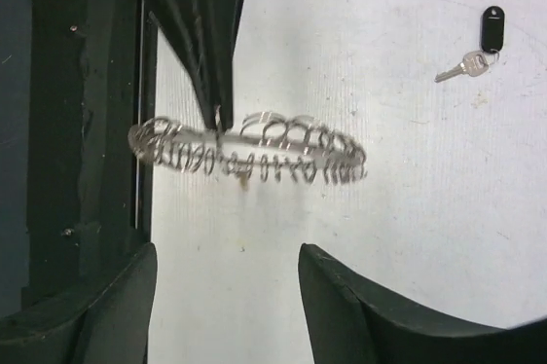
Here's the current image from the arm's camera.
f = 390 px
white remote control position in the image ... not in the image
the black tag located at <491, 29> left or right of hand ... right
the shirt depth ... shirt not found
